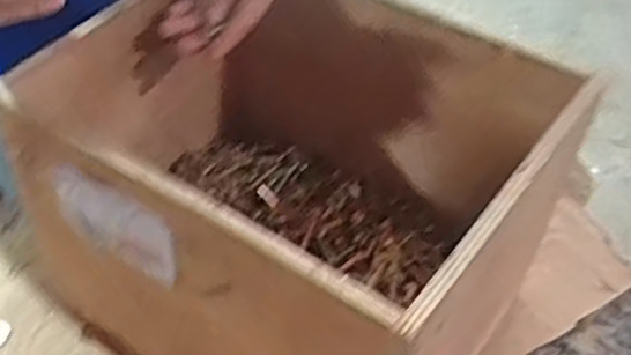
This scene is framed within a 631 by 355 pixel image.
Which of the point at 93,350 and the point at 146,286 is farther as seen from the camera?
the point at 93,350

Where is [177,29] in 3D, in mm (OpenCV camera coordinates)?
(-106, -112, 596)

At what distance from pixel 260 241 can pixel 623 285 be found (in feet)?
1.412

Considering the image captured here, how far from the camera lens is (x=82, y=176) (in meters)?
0.485

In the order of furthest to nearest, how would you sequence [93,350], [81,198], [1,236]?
[1,236] → [93,350] → [81,198]

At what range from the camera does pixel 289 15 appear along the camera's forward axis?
0.654 meters

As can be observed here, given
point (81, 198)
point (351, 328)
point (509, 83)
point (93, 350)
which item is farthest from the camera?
point (93, 350)

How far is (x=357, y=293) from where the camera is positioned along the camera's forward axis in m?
0.395

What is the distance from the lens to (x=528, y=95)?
565mm

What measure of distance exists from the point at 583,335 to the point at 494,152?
0.192m

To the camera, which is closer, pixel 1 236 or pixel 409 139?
pixel 409 139

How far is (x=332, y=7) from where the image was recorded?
626 mm

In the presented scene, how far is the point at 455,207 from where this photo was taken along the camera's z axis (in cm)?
67.2

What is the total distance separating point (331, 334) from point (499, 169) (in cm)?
26.2

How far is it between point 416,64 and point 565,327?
26.9cm

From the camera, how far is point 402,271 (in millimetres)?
598

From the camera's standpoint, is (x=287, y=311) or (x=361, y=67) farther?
(x=361, y=67)

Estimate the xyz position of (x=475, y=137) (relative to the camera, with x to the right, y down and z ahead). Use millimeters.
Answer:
(123, -30, 619)

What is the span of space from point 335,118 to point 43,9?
0.280m

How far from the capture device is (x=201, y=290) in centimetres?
48.2

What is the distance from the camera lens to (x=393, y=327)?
384 mm

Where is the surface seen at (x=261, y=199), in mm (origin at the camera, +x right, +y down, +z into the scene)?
(-47, 19, 673)

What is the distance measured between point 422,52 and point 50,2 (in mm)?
271
